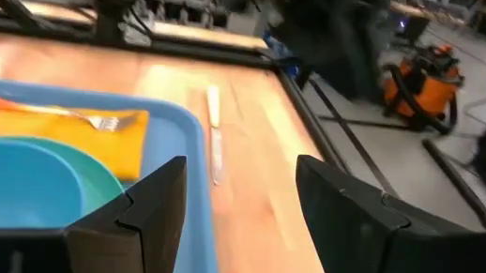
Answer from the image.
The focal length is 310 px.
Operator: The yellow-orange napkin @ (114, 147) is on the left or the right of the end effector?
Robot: Confirmed: left.
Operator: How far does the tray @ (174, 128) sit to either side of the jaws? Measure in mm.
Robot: Approximately 67 mm left.
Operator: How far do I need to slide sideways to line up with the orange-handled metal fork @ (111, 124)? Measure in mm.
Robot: Something like 146 mm left.
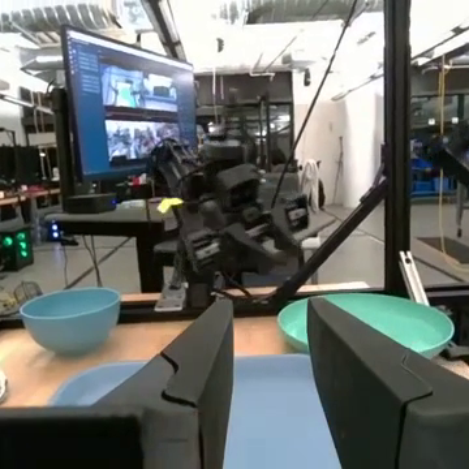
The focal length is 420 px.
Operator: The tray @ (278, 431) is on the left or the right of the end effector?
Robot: Confirmed: right.
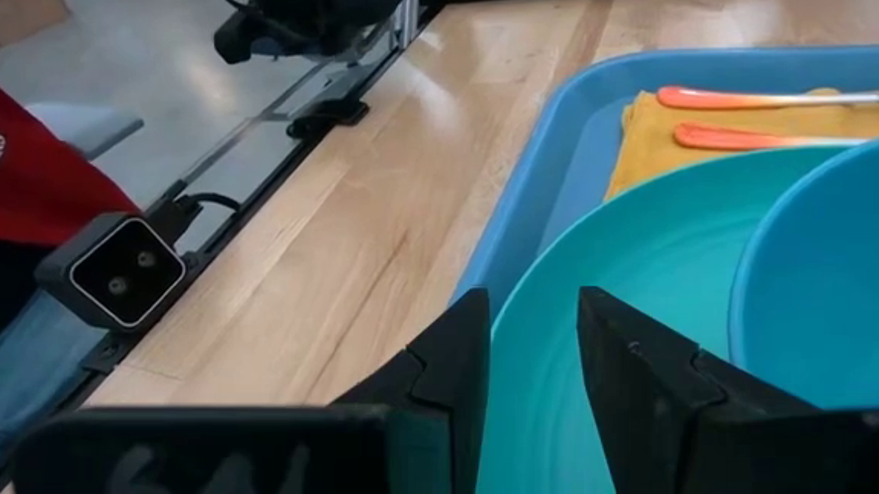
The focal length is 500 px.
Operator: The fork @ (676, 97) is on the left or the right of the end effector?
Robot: Confirmed: right.
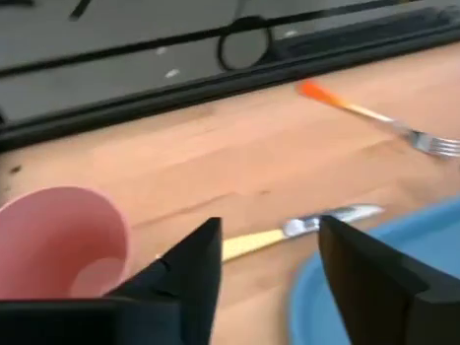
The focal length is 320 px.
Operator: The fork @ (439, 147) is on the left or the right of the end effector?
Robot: Confirmed: right.
